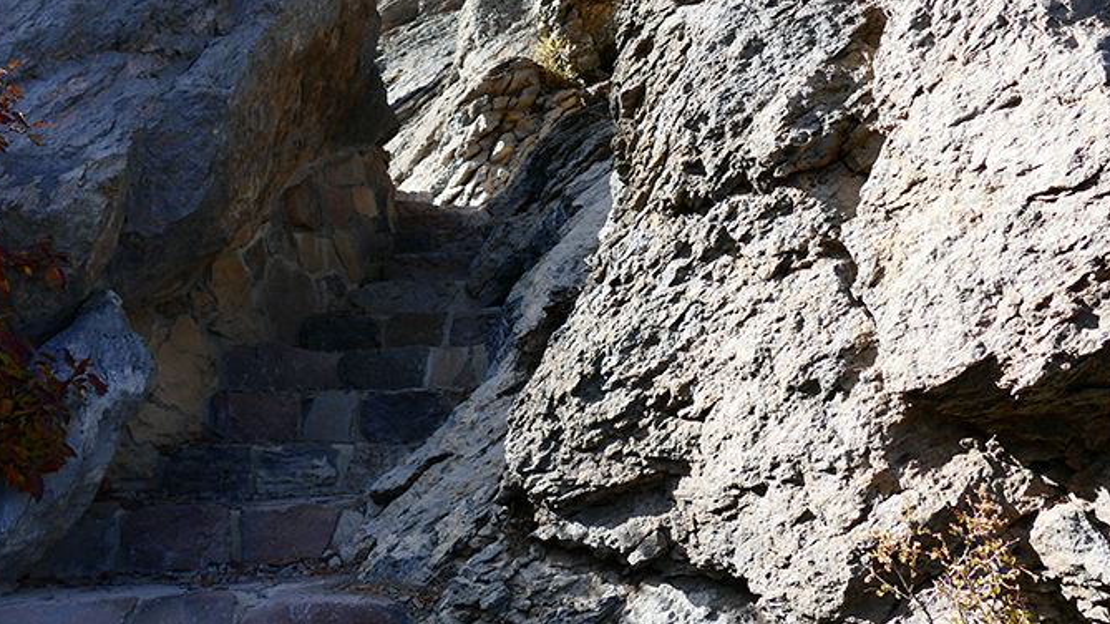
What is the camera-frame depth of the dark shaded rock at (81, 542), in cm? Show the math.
Opposite edges: (116, 501), (43, 577)
Real size parallel to the image plane ≈ 39.0 cm
Size in the image = √((116 − 43)² + (577 − 501)²) = 105 px
Focal length ≈ 800 px
Depth = focal length × real size / size in the image = 800 × 39.0 / 105 = 297.1 cm
